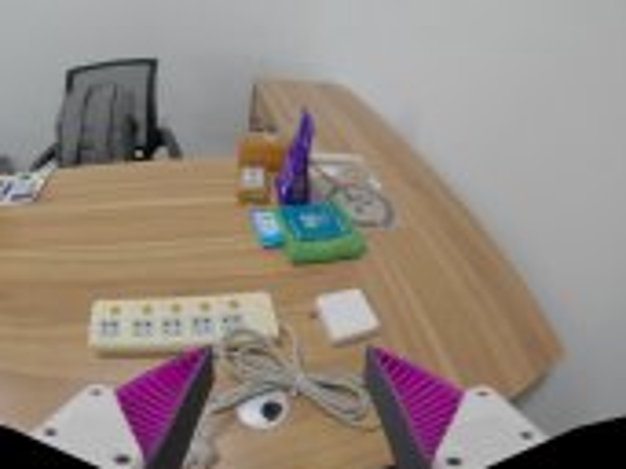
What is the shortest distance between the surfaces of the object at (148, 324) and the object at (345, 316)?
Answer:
roughly 7 cm
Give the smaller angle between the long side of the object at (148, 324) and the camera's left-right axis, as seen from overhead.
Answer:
roughly 17 deg
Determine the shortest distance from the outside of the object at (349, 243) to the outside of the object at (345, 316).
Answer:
roughly 9 cm
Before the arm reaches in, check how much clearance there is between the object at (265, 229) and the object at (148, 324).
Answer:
roughly 14 cm
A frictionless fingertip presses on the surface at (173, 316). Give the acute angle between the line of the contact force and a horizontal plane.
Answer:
roughly 89 deg
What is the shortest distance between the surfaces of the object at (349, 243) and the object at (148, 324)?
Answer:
roughly 11 cm
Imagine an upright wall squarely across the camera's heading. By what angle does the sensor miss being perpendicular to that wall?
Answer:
roughly 49 deg
